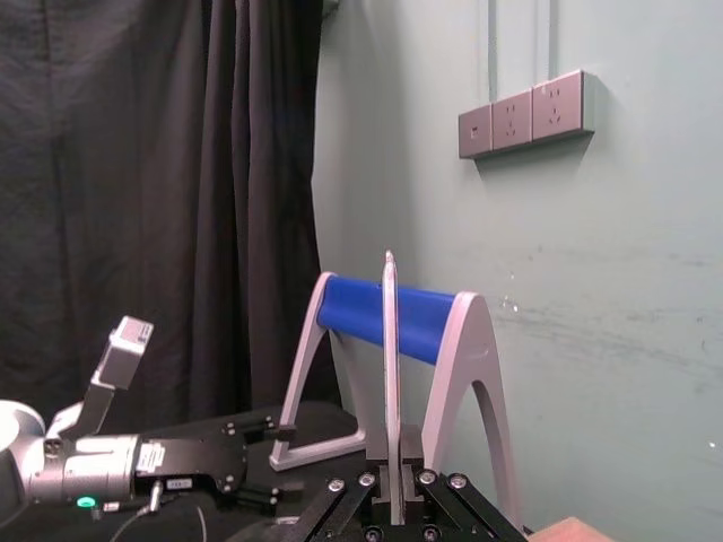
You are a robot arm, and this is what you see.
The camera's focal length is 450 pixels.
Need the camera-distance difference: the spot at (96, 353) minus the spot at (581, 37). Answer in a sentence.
The depth offset of the spot at (96, 353) relative to the spot at (581, 37) is 0.483 m.

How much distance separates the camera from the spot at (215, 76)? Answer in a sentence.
From where the picture was taken, the spot at (215, 76) is about 1.082 m away.

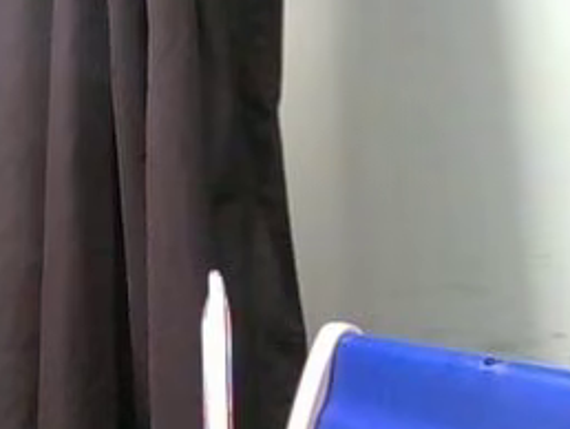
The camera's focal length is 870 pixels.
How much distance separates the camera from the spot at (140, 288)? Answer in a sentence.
From where the picture was taken, the spot at (140, 288) is about 0.959 m away.

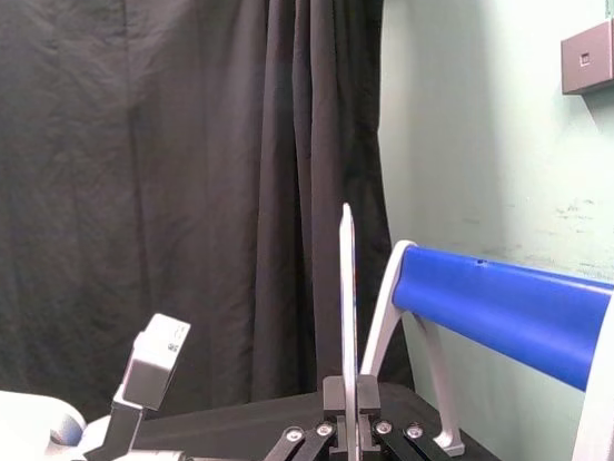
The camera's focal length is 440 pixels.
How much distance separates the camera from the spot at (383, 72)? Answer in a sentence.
From where the picture was taken, the spot at (383, 72) is about 1.312 m away.

